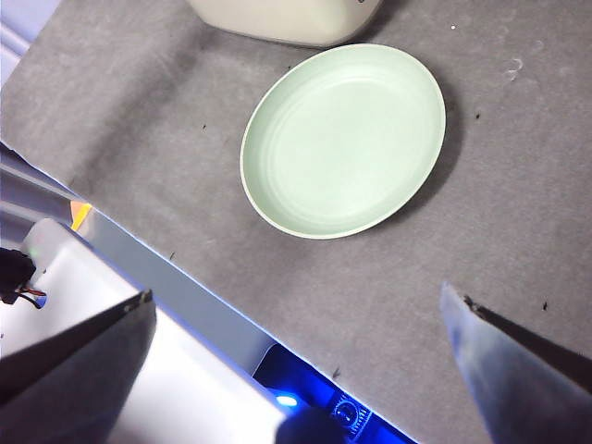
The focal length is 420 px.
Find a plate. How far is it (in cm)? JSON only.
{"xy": [342, 139], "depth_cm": 40.1}
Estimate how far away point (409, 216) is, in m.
0.35
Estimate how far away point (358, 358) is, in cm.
33.2
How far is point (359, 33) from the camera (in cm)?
42.5
